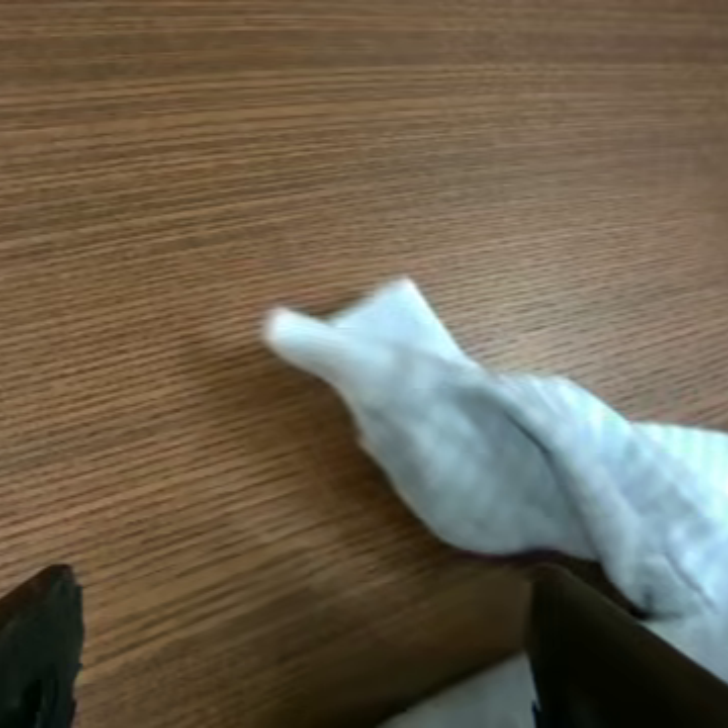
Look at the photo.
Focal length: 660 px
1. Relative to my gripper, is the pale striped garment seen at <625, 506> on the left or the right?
Right, I think.
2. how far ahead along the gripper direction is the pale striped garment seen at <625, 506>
Around 78 mm to go.
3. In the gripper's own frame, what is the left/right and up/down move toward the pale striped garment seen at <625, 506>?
It's 90 mm to the right and 45 mm down.
